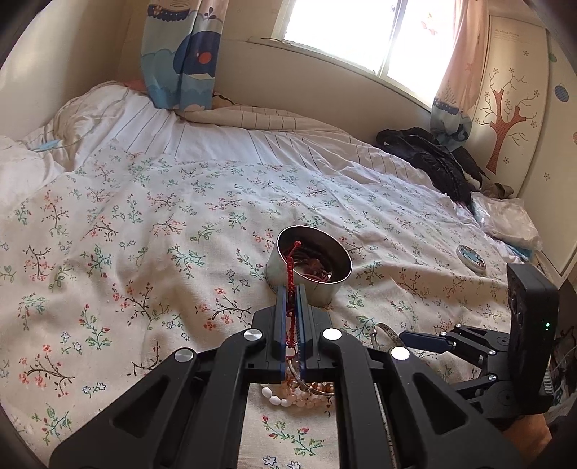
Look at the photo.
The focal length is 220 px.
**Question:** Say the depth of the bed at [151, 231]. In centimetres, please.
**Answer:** 26.6

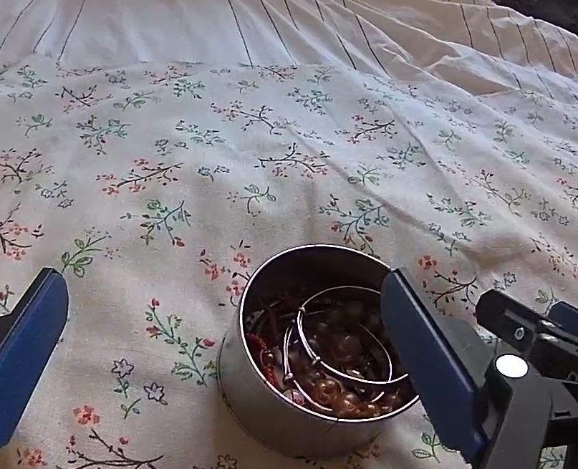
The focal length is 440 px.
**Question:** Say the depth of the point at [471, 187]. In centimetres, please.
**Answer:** 33.0

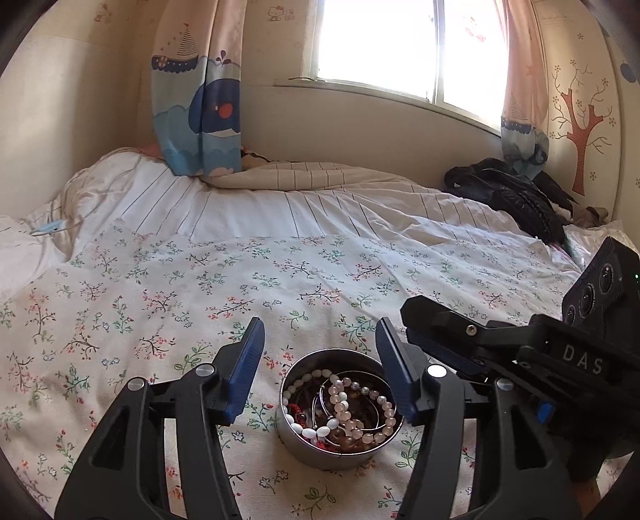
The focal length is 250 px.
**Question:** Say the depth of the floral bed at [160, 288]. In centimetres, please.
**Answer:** 30.9

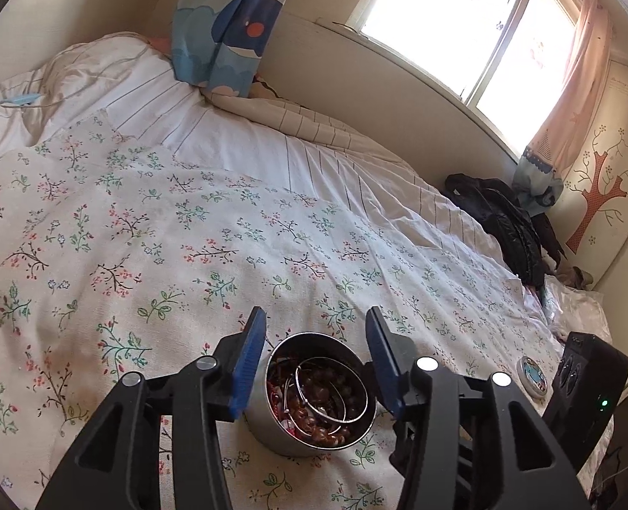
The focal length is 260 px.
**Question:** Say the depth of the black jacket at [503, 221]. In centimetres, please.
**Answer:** 77.5

